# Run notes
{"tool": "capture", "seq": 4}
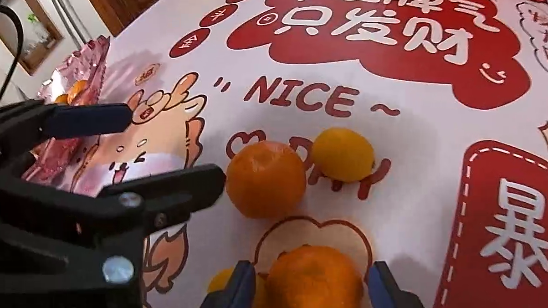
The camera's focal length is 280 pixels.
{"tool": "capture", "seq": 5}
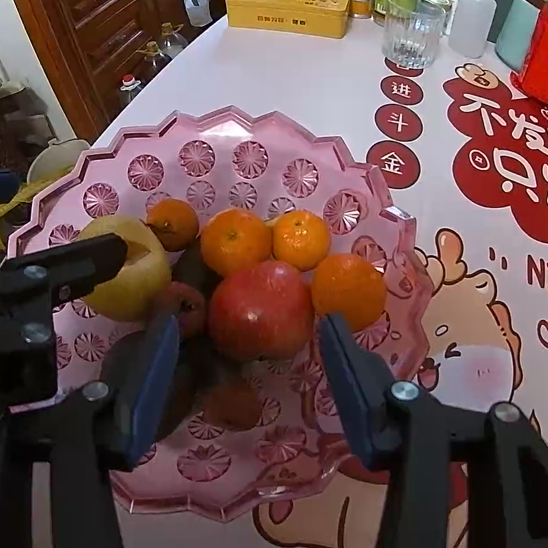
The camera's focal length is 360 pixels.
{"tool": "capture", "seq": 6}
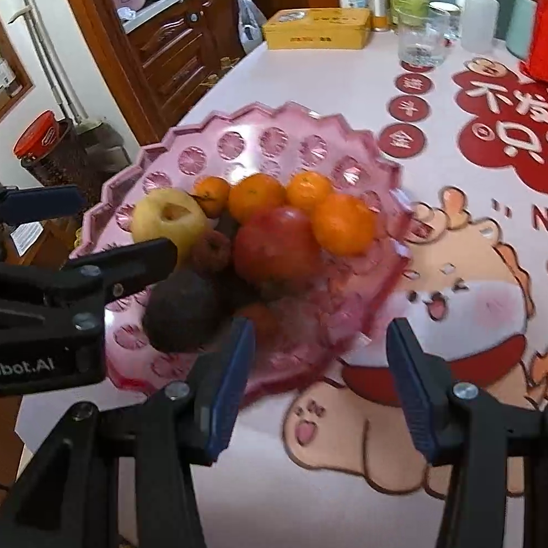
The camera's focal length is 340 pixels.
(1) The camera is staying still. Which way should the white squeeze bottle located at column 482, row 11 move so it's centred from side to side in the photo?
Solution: left
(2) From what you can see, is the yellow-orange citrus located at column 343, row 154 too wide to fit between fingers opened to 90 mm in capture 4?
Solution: nope
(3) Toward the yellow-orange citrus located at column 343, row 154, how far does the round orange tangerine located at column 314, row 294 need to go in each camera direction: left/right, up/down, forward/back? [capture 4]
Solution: right by 16 mm, up by 63 mm and forward by 40 mm
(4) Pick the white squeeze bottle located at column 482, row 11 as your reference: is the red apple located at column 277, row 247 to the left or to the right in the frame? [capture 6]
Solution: left
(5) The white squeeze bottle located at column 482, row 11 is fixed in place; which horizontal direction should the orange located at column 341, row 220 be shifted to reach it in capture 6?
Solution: right
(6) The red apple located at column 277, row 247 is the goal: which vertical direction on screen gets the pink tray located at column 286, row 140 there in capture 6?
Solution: down
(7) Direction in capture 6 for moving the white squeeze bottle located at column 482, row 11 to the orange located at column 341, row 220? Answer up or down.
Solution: down
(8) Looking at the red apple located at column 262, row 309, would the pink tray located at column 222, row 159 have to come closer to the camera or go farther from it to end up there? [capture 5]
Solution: closer
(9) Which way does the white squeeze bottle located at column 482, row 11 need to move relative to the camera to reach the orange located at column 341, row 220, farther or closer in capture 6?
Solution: closer
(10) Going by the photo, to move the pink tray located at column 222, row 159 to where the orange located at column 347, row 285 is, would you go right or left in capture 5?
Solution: right
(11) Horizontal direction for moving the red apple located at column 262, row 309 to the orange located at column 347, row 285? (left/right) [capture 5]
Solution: right
